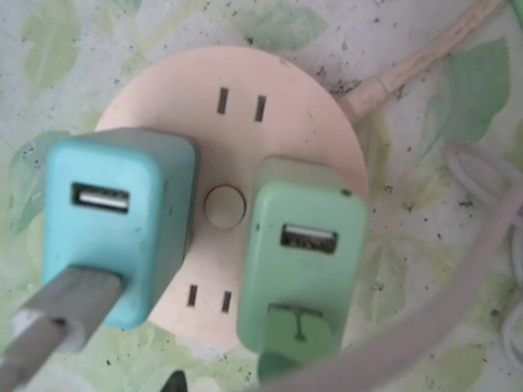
Query: Shift needed to aim at the blue charger located at (121,175), excluding any forward motion, in inches?
Result: left by 1 inch; up by 2 inches
Query: where's the teal plug located at (309,214) from the tool tip, lateral vertical and depth
Use inches.
Result: right by 0 inches; up by 2 inches; forward by 0 inches
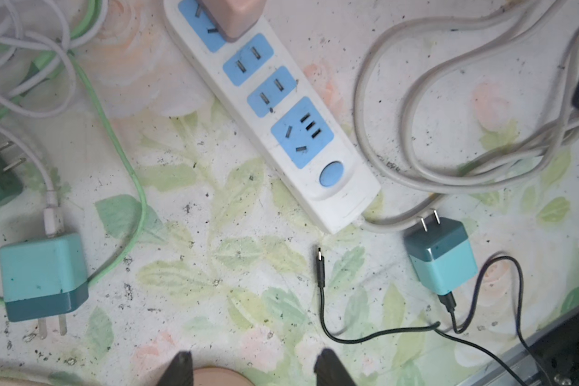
Query: where's the white power strip located at (250,71) from the tool tip, lateral vertical and depth
Use inches.
Result: left by 0 inches; up by 2 inches; forward by 6 inches
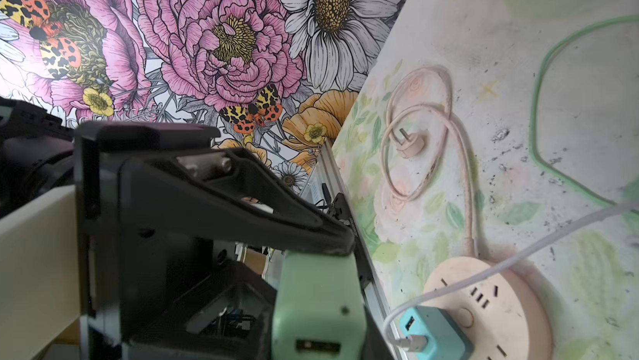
Query: where's the teal cube charger located at (449,349) from the tool tip, lateral vertical and depth
Use inches.
Result: right by 4 inches; down by 5 inches; forward by 3 inches
